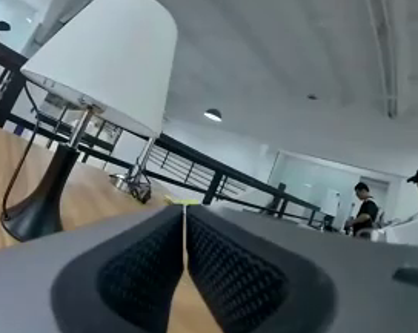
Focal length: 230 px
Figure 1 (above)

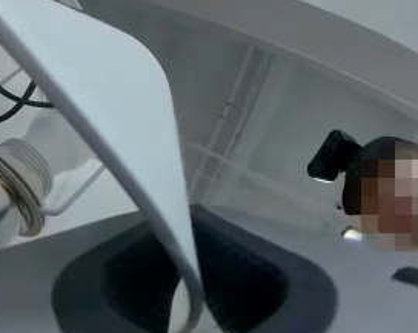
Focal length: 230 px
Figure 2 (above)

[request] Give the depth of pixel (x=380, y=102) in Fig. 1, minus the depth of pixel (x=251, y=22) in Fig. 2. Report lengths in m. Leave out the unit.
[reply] 3.33
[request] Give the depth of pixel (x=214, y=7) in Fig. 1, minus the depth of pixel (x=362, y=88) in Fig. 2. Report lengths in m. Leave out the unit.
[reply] 2.31
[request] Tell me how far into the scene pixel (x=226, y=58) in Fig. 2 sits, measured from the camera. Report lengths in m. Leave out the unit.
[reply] 2.18
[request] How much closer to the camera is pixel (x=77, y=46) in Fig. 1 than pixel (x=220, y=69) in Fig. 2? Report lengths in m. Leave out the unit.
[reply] 2.04
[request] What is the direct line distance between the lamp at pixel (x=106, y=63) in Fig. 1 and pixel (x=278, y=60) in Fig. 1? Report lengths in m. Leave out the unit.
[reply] 4.77
